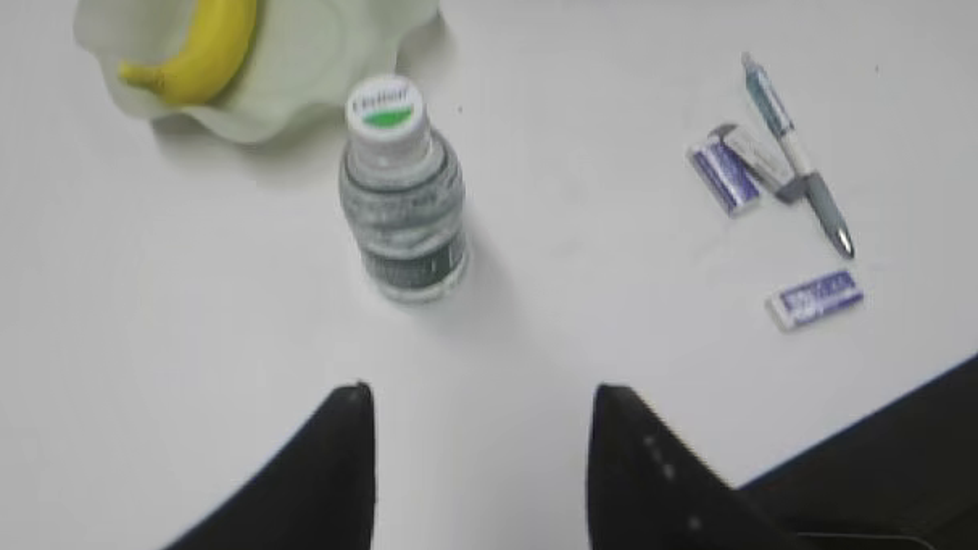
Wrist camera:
- nearest to gripper (the bottle near (x=403, y=192) | the eraser near (x=828, y=294)): bottle
